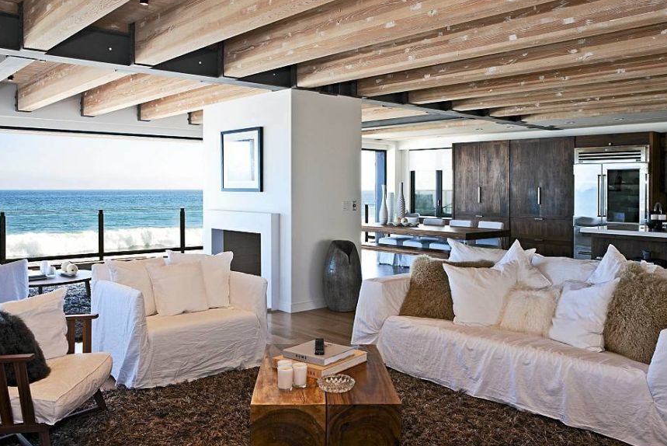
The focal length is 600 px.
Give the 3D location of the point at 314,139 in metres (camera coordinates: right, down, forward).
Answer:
(-0.21, -0.89, 6.43)

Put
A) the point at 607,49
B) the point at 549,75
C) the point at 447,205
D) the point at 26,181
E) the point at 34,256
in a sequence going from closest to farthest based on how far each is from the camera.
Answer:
the point at 607,49
the point at 549,75
the point at 34,256
the point at 447,205
the point at 26,181

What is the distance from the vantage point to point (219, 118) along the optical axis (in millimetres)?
7418

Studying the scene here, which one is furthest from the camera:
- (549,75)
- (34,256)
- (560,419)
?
(34,256)

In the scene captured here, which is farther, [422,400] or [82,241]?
[82,241]

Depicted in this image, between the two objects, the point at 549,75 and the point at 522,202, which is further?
the point at 522,202

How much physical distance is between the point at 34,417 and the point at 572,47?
14.7ft

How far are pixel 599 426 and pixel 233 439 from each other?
190cm

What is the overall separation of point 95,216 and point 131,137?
4.97 feet

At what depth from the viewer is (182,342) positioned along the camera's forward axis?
4.05 metres

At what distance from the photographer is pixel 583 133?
10.2 m

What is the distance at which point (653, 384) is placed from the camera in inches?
117

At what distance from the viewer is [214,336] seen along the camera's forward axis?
4.21 m

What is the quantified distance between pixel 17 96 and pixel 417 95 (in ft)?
17.3

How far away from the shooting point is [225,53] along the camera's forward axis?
553 cm

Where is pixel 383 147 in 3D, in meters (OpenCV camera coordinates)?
(1.07, -1.63, 12.99)

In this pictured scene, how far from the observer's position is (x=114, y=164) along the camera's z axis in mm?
19040

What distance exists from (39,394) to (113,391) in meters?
1.09

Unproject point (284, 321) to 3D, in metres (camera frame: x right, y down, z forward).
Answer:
(-0.48, 0.96, 5.86)

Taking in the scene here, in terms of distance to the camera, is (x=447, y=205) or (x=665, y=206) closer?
(x=665, y=206)

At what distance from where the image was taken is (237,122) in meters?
7.06

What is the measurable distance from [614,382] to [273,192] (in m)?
4.17

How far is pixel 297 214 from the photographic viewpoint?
6331mm
